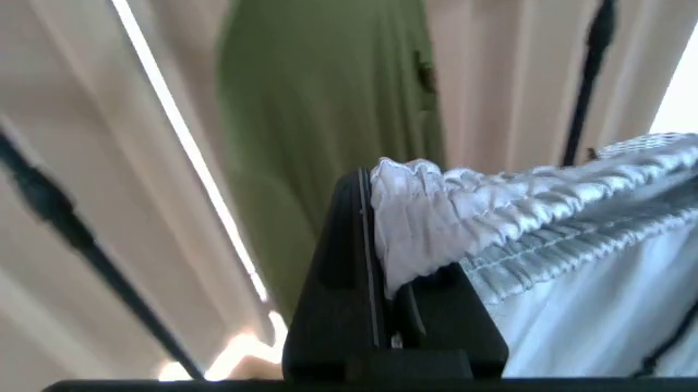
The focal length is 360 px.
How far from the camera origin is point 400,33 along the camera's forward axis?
0.443 metres

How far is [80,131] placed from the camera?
59.2 centimetres

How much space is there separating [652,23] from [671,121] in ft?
1.137

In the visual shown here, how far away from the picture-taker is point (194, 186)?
0.675 meters

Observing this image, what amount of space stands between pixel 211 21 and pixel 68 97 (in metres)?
0.259

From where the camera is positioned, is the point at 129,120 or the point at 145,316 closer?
the point at 145,316

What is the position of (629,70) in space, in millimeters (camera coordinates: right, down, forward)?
(710, -314, 863)

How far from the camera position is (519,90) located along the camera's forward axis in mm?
831

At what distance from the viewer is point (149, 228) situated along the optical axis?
72.9cm

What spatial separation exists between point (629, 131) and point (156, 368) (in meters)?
1.463

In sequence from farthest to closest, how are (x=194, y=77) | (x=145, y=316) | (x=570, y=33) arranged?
(x=570, y=33), (x=194, y=77), (x=145, y=316)

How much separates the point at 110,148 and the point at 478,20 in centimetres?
74.6

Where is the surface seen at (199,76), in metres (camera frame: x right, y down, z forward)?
(-0.244, -0.203, 0.595)

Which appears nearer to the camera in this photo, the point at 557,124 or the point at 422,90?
the point at 422,90

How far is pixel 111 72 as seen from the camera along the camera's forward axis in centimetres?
56.0

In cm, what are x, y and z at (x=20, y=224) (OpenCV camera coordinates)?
(-59.2, 5.2, 64.4)

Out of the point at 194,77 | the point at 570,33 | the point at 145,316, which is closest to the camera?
the point at 145,316

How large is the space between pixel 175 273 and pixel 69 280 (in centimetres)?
20.3

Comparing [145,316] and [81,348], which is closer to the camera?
[145,316]

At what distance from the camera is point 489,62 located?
77.1 centimetres

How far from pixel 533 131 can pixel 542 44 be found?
0.732 feet

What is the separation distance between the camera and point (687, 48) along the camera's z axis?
0.866 metres

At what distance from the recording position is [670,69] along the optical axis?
2.928 feet
